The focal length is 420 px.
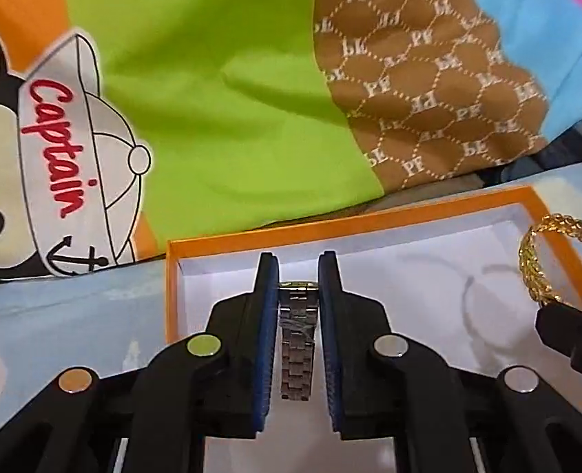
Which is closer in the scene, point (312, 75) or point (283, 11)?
point (283, 11)

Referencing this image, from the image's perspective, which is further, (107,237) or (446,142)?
(446,142)

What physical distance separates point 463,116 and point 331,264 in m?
0.193

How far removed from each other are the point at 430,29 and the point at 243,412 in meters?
0.283

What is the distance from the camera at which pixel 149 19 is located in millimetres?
204

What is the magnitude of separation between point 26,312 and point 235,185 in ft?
0.494

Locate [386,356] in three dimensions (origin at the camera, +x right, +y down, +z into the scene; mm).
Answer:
(18, 23, 77)

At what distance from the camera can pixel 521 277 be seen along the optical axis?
215mm

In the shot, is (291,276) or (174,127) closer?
(291,276)

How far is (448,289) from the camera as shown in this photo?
21.5cm

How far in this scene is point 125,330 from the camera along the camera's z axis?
199mm

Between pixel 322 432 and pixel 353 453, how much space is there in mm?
17

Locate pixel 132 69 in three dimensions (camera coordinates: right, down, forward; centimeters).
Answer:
(-9.2, -9.2, 21.7)

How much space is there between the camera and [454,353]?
19.5 cm

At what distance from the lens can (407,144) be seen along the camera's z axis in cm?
28.7

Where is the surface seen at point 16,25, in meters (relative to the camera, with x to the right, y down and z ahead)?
(-0.157, -0.110, 0.181)

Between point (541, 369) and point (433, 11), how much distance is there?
0.803 ft

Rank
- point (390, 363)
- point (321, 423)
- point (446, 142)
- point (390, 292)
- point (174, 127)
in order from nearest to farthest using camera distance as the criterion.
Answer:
1. point (390, 363)
2. point (321, 423)
3. point (390, 292)
4. point (174, 127)
5. point (446, 142)

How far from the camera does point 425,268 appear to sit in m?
0.222

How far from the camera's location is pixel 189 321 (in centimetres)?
20.1

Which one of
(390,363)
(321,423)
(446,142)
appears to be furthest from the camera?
(446,142)

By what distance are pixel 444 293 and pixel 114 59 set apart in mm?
222

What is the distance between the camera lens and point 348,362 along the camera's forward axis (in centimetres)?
8.0
